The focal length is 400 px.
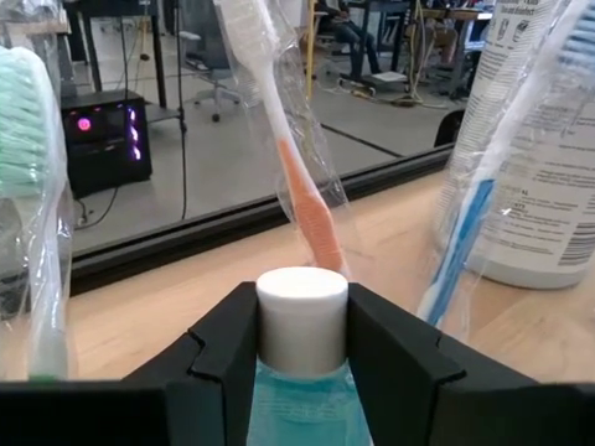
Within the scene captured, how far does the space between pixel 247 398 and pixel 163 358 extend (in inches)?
1.04

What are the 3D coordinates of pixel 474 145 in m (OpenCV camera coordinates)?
(0.114, -0.050, 0.271)

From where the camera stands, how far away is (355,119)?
3.604 metres

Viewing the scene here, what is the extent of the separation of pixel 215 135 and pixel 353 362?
312.8 cm

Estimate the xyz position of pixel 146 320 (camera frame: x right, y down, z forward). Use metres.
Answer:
(-0.089, 0.057, 0.228)

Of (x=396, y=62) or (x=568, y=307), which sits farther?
(x=396, y=62)

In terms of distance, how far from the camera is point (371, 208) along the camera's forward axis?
369 millimetres

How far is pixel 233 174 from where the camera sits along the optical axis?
2493 mm

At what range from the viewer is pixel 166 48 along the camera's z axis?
123.49 inches

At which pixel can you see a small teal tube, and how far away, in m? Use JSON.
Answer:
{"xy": [299, 384], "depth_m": 0.098}

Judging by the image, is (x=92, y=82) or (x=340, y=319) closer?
(x=340, y=319)

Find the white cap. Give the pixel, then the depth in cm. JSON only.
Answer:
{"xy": [299, 304], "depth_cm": 9.2}

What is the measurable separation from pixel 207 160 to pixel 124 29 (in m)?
1.178

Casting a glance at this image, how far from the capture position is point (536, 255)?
0.265 meters

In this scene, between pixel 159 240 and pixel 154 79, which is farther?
pixel 154 79

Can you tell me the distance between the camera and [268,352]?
0.095 meters

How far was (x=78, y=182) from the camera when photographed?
2094 millimetres

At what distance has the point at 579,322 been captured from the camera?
0.840ft

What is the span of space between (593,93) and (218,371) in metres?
0.238
